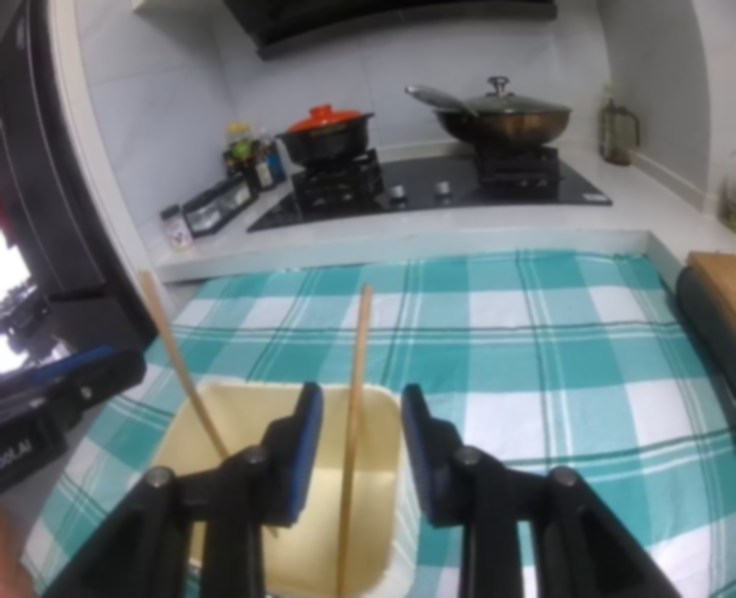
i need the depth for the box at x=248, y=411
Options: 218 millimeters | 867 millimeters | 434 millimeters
218 millimeters
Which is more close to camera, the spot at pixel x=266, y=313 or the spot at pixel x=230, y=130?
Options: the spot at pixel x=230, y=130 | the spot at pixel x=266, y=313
the spot at pixel x=266, y=313
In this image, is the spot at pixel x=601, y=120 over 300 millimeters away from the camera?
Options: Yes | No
Yes
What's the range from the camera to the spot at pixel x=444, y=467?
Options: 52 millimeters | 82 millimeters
82 millimeters
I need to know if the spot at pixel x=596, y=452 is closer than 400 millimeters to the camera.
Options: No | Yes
Yes
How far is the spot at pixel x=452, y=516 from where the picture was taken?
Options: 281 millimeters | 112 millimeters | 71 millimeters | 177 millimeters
71 millimeters
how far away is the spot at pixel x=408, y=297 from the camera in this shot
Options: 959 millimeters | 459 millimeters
459 millimeters
